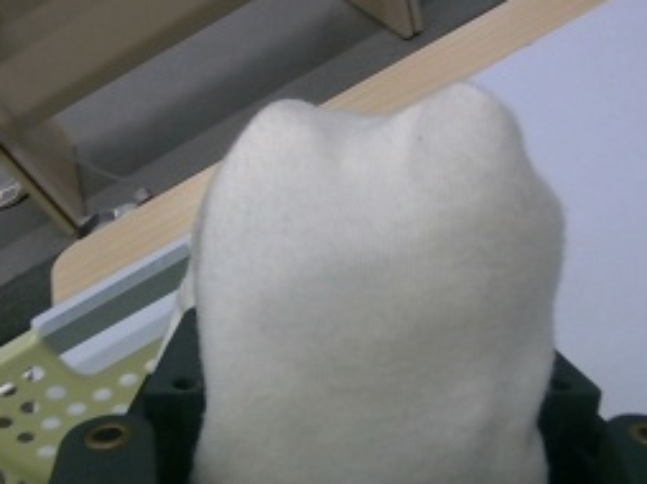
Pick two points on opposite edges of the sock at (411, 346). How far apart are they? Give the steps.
Actual span ≈ 4.8 cm
Endpoints: (199, 346), (554, 346)
Span in the image = 554 − 199 = 355 px
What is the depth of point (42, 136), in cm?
178.4
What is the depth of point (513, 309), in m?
0.069
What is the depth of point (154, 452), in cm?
6.9
